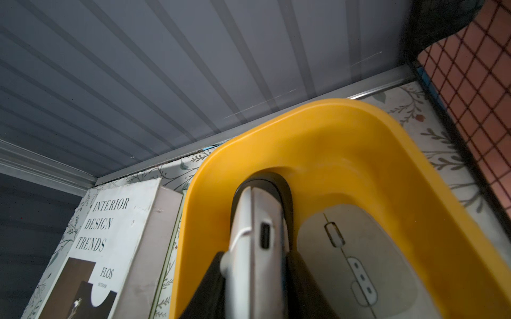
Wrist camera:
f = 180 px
How far must the arm move sideways so the gripper is aligned with the box at (332, 110) in millimetres?
It comes to 57 millimeters to the right.
How far should the hand move laterally to line up with the black mouse at (283, 183) in millimetres?
27 millimeters to the right.
Does the hand have to go higher or lower in its camera image to point at the box at (332, 110)?
Up, in the image.
What is the projected distance from the fingertips to the black mouse at (283, 183) along the approach direction in millimetres?
78 millimeters along the approach axis.
